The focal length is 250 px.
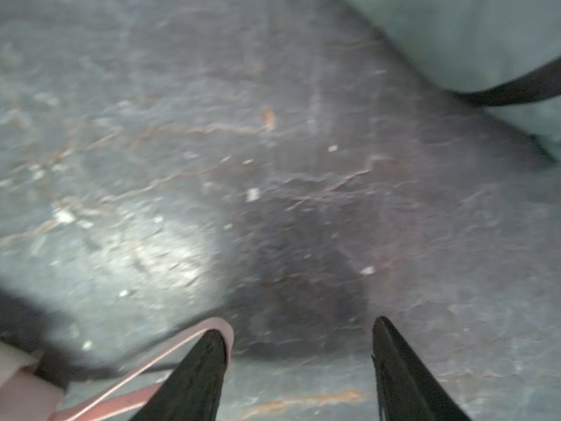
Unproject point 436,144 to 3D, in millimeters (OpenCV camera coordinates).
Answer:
(58, -23, 88)

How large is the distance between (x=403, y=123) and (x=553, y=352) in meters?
0.127

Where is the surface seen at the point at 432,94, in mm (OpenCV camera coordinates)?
(54, -39, 84)

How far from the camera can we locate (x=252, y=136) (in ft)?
0.281

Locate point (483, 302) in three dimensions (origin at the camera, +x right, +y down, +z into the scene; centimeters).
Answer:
(8.8, 3.7, 10.3)

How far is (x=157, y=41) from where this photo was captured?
0.259ft

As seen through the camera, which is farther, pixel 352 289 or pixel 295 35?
pixel 352 289

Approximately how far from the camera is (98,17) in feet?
0.253

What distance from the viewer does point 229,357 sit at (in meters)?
0.104

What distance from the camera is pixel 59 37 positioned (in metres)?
0.078

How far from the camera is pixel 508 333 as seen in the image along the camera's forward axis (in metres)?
0.107

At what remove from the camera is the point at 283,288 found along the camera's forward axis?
0.322 ft

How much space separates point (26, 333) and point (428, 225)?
0.157 m

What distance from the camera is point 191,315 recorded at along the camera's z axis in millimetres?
100

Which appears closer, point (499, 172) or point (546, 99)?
point (546, 99)

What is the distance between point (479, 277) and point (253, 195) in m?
0.100

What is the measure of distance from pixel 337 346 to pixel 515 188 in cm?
9.4

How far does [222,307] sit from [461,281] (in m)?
0.099

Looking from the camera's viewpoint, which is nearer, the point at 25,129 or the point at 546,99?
the point at 546,99

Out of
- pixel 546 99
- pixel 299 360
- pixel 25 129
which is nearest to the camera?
pixel 546 99

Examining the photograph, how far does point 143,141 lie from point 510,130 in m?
0.132

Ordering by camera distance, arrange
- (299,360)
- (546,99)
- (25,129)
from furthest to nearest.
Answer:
(299,360)
(25,129)
(546,99)

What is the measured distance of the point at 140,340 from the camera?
101 mm
